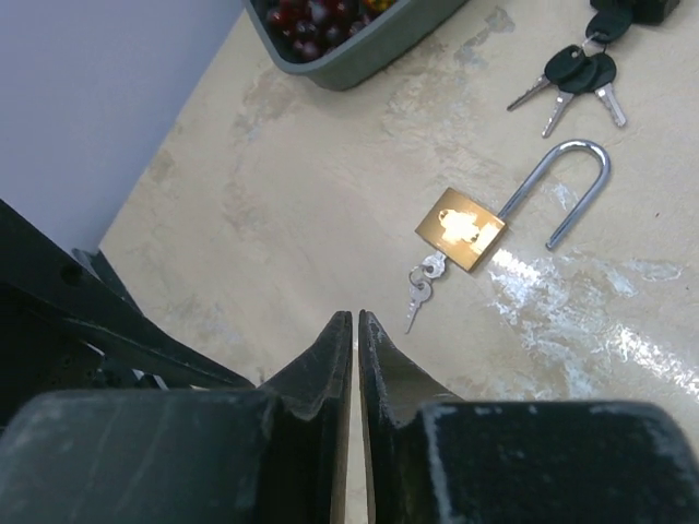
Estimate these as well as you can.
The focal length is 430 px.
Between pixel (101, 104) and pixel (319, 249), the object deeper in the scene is pixel (101, 104).
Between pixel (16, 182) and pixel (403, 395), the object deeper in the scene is pixel (16, 182).
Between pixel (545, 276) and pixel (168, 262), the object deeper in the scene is pixel (168, 262).
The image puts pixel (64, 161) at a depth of 55.0cm.
